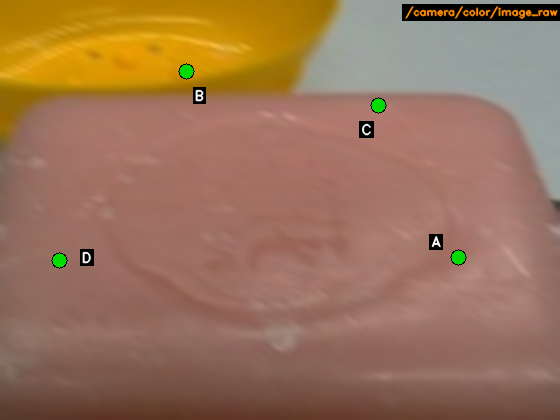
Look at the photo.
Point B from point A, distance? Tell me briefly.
The distance of point B from point A is about 6.0 inches.

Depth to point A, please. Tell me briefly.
Along the camera's viewing axis, point A is 3.2 inches out.

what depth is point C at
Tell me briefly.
Seen from the camera, point C lies at a depth of 3.8 inches.

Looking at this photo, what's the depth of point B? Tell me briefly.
Seen from the camera, point B lies at a depth of 8.5 inches.

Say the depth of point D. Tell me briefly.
The depth of point D is 3.0 inches.

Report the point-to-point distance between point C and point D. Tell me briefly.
The distance separating point C and point D is roughly 1.9 inches.

